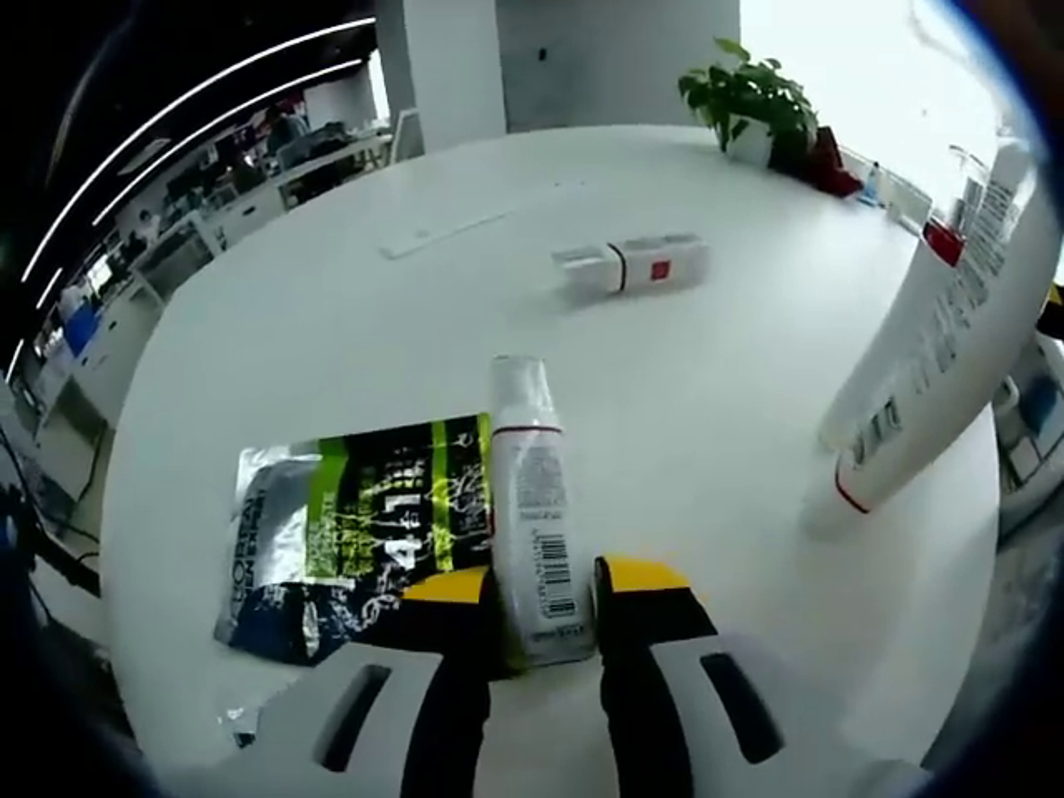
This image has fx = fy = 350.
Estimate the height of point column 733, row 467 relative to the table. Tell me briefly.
It's 0 mm up.
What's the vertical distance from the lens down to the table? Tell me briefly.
The camera is at 136 mm.
